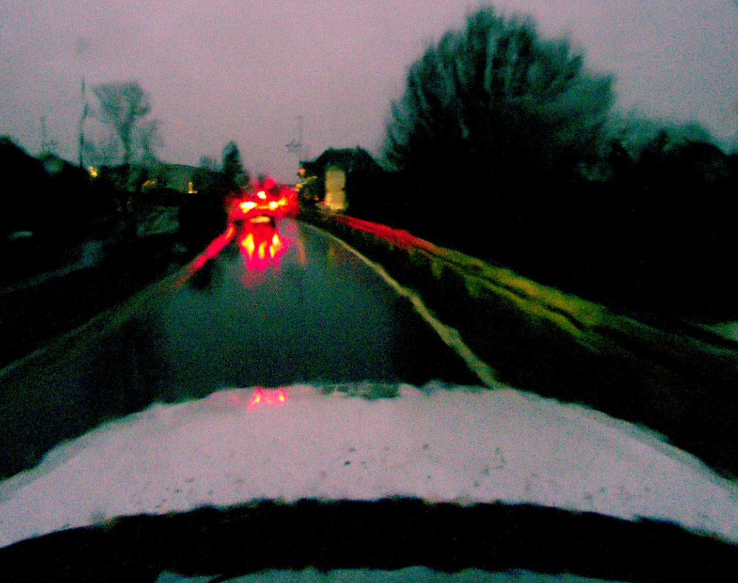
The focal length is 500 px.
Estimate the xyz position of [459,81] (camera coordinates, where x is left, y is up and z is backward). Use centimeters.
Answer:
(-284, 649, -1502)

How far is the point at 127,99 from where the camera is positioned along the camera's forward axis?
367 inches

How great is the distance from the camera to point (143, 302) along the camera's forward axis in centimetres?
716

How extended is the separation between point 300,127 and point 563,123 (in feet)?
102

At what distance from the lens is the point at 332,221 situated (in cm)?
2283

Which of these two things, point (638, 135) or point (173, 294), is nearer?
point (173, 294)

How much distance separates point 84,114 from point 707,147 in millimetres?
21607

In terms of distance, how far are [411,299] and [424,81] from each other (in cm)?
815

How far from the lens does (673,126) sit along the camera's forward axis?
66.3ft

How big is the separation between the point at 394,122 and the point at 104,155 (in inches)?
334

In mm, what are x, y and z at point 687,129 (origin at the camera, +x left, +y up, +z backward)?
(-13210, 6626, -20452)

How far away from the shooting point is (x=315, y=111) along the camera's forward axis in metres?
39.8

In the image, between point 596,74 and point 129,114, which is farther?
point 596,74

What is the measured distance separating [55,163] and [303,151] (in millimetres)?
19368

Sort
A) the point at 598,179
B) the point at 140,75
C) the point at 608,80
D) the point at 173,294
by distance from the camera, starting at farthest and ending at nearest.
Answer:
the point at 598,179 → the point at 608,80 → the point at 140,75 → the point at 173,294

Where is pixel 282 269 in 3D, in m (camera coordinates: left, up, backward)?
(7.44, 1.86, -42.33)

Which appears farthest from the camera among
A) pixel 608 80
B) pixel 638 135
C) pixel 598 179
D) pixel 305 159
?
pixel 305 159

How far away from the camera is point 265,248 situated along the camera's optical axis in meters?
28.2

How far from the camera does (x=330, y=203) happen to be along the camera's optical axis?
2259cm

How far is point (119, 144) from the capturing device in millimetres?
8969

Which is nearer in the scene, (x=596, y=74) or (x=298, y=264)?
(x=596, y=74)

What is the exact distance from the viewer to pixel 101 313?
623cm

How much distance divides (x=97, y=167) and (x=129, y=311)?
150 inches
